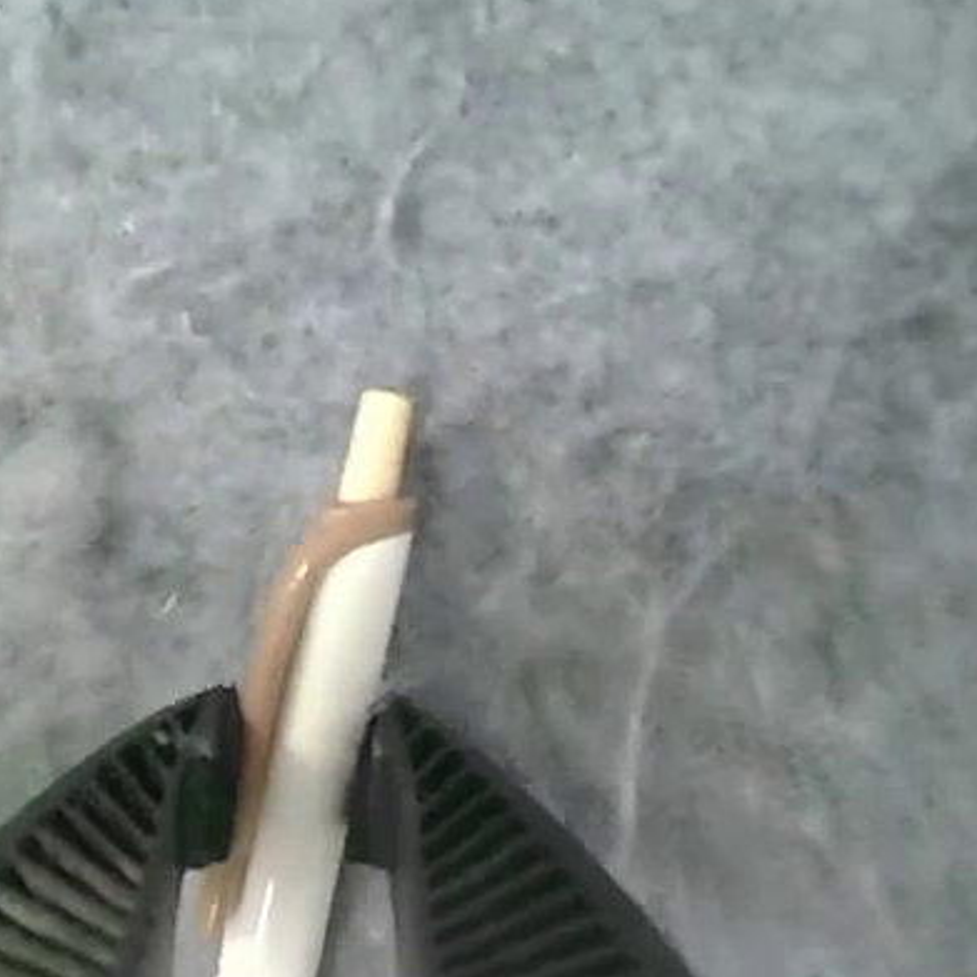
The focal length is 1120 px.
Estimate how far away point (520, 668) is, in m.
0.123
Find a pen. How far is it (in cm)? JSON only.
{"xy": [361, 570], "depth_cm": 12.4}
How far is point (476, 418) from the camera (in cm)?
12.5
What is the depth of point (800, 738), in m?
0.119
